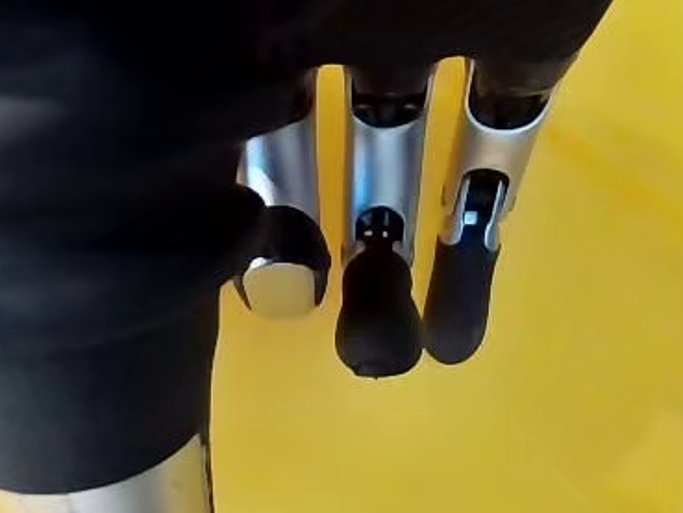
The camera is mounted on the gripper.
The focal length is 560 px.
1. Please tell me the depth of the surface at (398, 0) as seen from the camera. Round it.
7cm
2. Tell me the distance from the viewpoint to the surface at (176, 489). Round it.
6cm
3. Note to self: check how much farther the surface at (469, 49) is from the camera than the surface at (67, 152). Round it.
4cm
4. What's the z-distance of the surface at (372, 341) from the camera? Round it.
11cm
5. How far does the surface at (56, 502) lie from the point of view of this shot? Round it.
5cm
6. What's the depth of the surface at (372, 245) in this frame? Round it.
12cm
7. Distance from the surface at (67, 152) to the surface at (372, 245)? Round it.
9cm
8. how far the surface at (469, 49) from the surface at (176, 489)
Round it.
7cm
